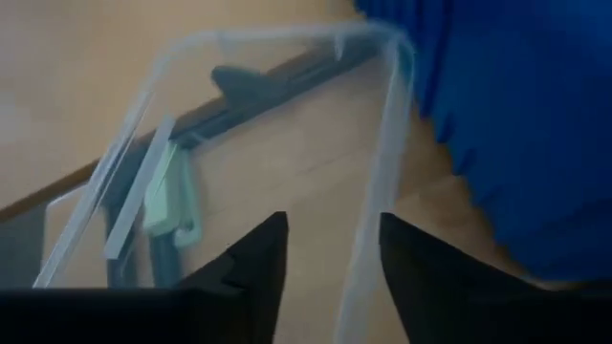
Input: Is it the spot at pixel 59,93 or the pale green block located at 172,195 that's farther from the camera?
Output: spot at pixel 59,93
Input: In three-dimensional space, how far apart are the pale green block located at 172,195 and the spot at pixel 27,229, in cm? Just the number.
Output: 25.0
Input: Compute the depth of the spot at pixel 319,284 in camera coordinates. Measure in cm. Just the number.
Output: 28.2
